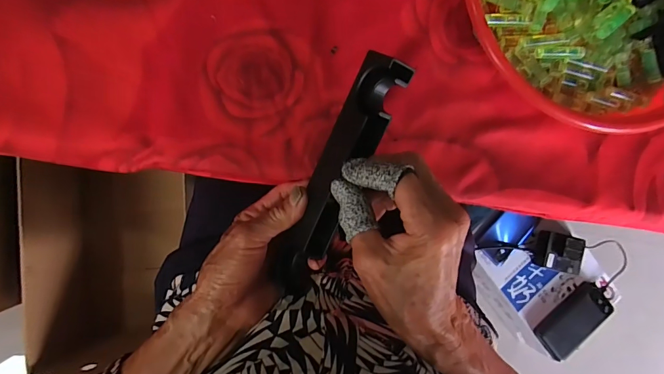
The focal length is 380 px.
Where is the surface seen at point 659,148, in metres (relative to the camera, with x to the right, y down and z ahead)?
(0.295, -0.035, 0.347)

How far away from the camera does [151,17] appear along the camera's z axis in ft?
1.003

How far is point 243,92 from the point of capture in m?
0.304

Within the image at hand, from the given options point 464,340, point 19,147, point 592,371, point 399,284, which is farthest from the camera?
point 592,371

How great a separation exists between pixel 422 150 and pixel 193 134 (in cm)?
18.4

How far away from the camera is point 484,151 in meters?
0.327

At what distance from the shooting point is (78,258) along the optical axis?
730mm

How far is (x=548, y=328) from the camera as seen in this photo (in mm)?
738

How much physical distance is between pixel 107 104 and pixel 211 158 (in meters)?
0.092

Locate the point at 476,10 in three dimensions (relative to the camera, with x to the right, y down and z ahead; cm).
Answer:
(11.6, -14.1, 30.8)

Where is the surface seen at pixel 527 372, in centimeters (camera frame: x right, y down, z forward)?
(92.4, 87.7, 182.1)

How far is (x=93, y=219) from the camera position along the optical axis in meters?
0.752

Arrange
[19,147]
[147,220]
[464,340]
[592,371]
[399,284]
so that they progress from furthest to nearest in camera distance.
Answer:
[592,371], [147,220], [19,147], [464,340], [399,284]

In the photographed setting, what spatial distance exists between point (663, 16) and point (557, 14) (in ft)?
0.270

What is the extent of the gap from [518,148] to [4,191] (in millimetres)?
753

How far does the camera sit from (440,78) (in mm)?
325

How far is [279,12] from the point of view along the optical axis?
31.2 cm

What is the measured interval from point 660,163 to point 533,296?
48.5cm

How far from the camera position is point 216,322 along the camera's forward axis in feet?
0.938

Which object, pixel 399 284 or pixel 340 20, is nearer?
pixel 399 284

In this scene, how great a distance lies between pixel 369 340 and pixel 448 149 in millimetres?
166

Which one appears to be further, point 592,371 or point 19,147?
point 592,371

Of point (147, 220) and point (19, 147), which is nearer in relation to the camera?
point (19, 147)
